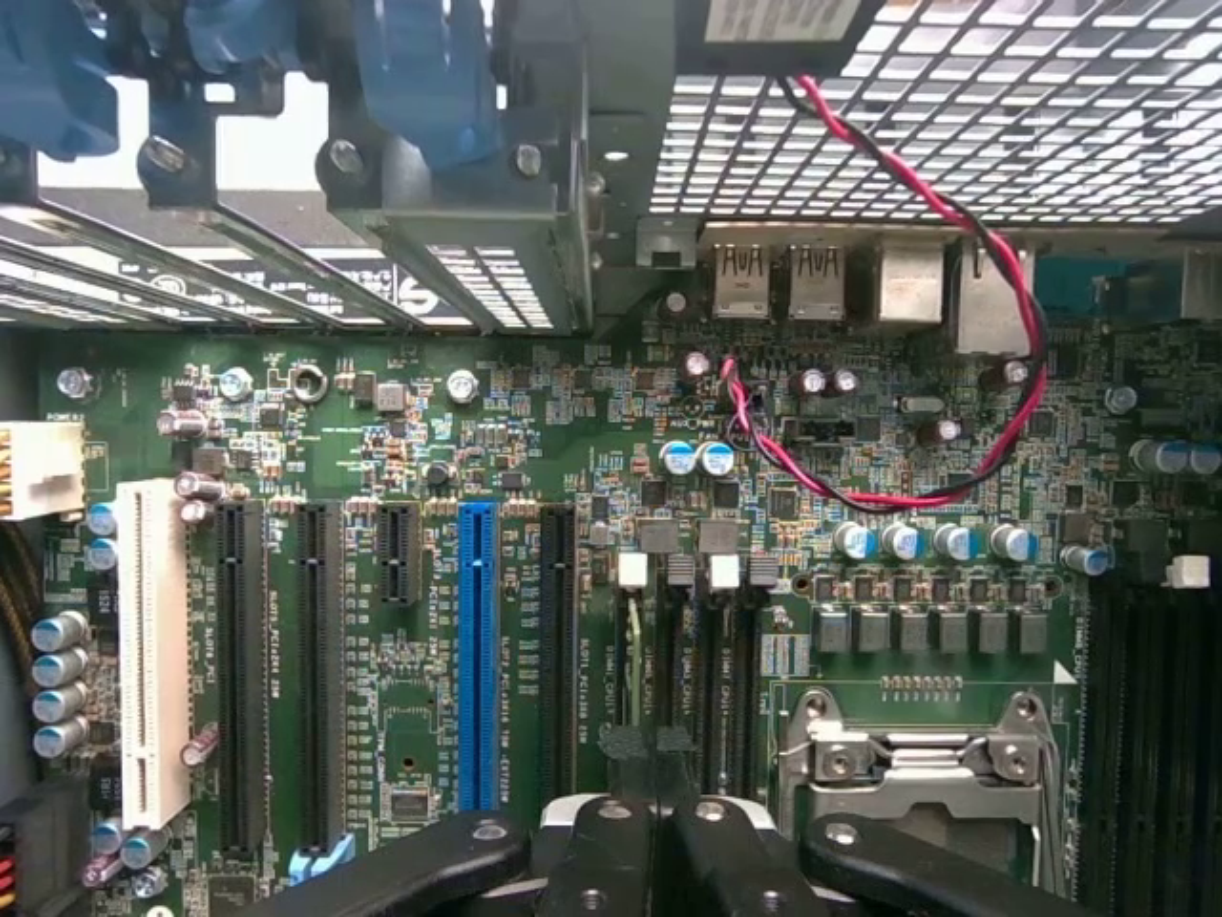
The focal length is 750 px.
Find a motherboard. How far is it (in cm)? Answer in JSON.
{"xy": [392, 581], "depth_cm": 18.8}
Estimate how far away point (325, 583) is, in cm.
19.1
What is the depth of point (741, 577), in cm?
18.7
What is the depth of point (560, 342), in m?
0.194
